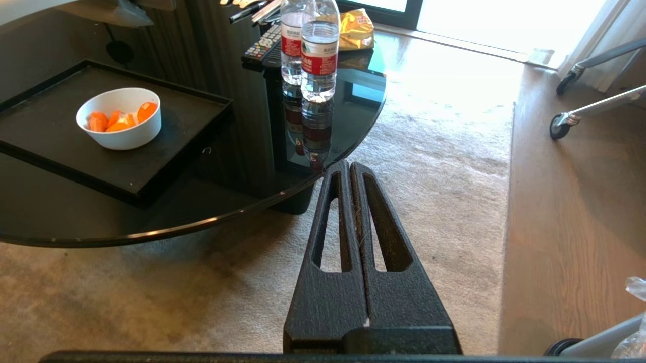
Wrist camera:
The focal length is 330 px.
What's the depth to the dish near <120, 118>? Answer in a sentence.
The camera sees the dish near <120, 118> at a depth of 53.4 cm.

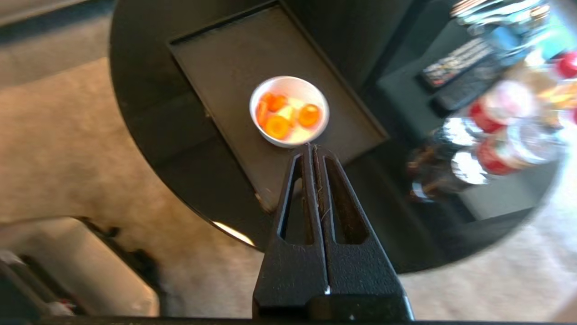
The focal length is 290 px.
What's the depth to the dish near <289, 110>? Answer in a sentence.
The camera sees the dish near <289, 110> at a depth of 49.3 cm.

